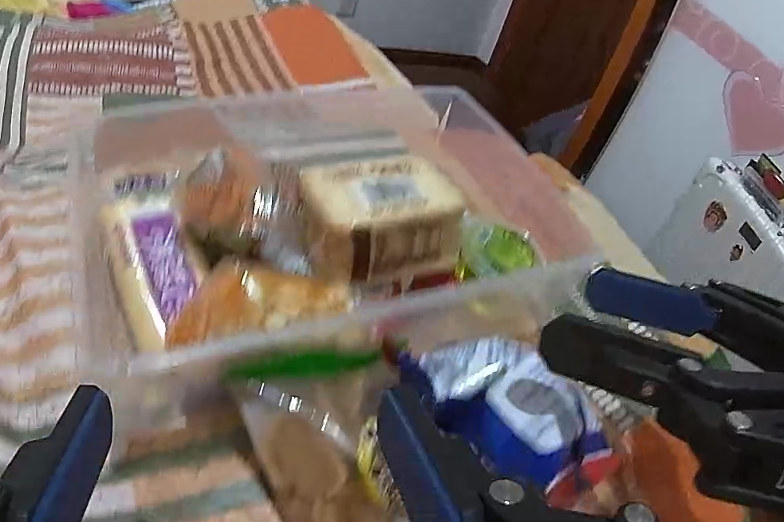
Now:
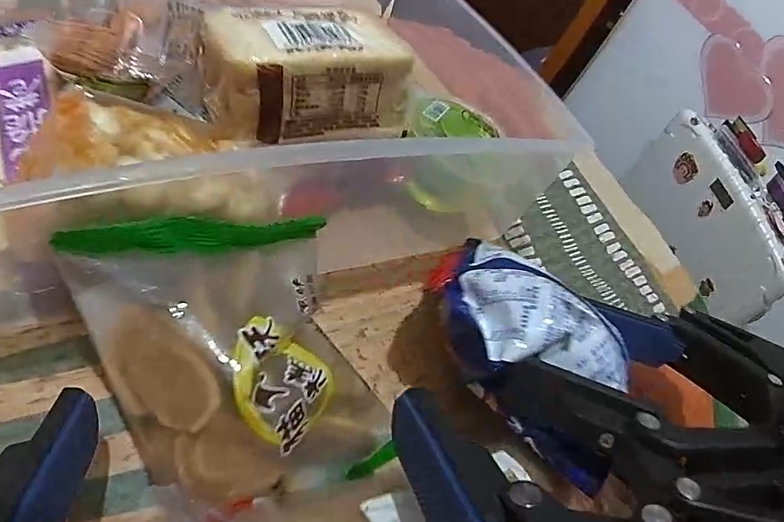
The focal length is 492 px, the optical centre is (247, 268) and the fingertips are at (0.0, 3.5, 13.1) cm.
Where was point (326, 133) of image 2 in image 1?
[402, 271]
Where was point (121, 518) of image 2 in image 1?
out of view
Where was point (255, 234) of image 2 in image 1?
[360, 359]
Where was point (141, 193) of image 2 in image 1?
[286, 343]
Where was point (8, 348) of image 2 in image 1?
[164, 444]
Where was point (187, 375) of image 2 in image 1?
[323, 460]
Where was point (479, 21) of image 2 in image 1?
[514, 145]
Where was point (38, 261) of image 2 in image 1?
[205, 385]
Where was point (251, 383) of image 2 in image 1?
[369, 464]
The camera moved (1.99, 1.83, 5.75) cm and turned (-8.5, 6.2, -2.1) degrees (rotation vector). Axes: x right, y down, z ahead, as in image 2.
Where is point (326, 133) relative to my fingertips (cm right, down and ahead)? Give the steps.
Match in image 1: (402, 271)
Lens distortion: too large to triangulate
Depth by eye ≈ 17.2 cm
Right of the camera ≈ 2.9 cm
Down from the camera ≈ -4.9 cm
Offset = (right, down, depth) - fingertips = (2.9, -4.9, 17.2) - (0.0, 3.5, 13.1) = (2.9, -8.4, 4.1) cm
Would closing now pinch that exact spot? no
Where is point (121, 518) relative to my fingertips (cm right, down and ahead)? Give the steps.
Match in image 1: out of view, so can't triangulate
Depth by eye ≈ 12.3 cm
Right of the camera ≈ -3.6 cm
Down from the camera ≈ 7.1 cm
Offset = (right, down, depth) - fingertips = (-3.6, 7.1, 12.3) - (0.0, 3.5, 13.1) = (-3.6, 3.6, -0.8) cm
Would closing now pinch that exact spot? no
